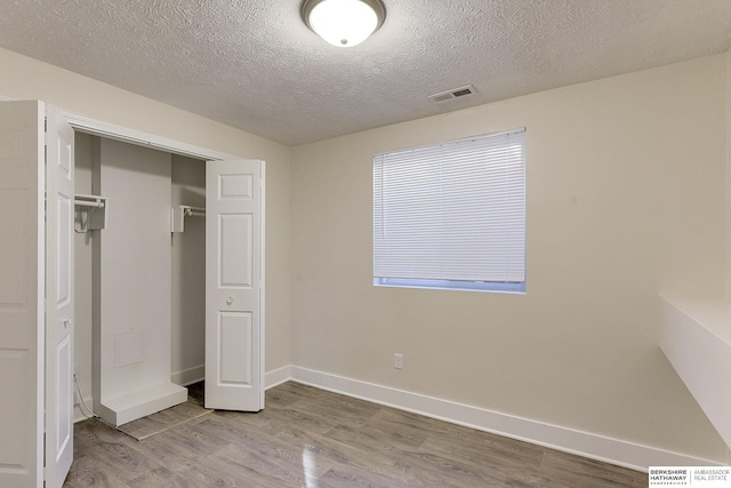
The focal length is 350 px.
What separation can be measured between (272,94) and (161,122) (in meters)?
0.98

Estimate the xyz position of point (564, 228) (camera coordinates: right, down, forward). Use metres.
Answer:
(1.43, -0.11, 2.53)

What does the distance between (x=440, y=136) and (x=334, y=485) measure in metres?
2.69

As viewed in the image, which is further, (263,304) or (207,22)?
(263,304)

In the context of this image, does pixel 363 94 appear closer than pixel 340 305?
Yes

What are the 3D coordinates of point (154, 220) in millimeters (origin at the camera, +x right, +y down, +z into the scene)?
(-2047, -233, 3424)

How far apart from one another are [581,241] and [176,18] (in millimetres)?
2804

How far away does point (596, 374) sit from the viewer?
240 centimetres

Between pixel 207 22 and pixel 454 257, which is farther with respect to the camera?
pixel 454 257

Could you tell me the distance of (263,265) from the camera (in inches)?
125

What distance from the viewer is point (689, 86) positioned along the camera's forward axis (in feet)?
7.07

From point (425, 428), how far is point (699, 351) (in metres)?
1.95

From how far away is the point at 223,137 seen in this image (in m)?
3.35

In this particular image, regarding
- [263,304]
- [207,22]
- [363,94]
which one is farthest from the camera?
[263,304]

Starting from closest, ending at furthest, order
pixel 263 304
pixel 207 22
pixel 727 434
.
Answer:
1. pixel 727 434
2. pixel 207 22
3. pixel 263 304

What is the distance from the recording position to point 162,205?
3484 mm

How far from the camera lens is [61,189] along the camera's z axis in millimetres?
2070

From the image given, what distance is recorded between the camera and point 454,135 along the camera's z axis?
296cm

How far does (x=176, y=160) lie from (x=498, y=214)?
325 cm

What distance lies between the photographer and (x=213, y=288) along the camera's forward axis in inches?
125

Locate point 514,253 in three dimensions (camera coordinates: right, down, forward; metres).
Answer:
(1.16, 0.07, 2.75)

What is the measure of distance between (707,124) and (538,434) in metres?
2.30

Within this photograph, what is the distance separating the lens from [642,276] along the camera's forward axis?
2279 mm
